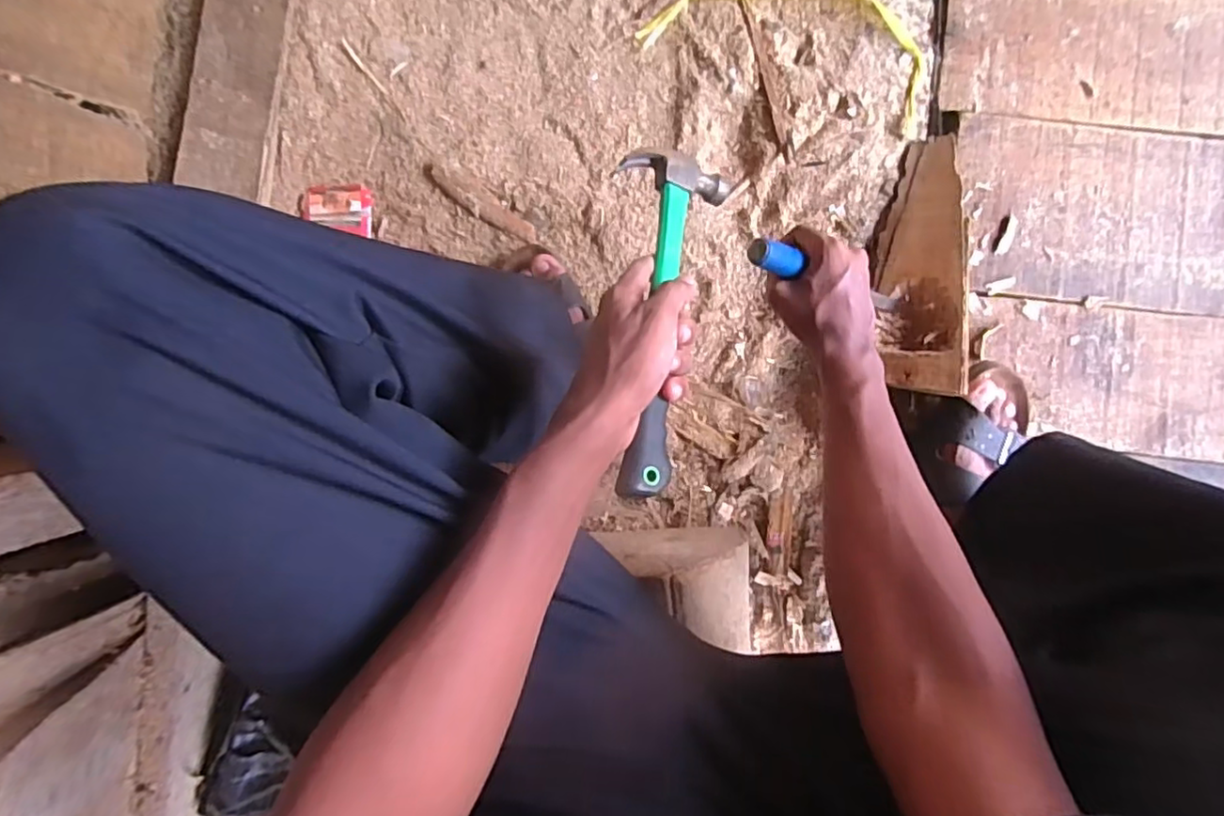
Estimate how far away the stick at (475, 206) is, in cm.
69.4
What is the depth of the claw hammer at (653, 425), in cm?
43.6
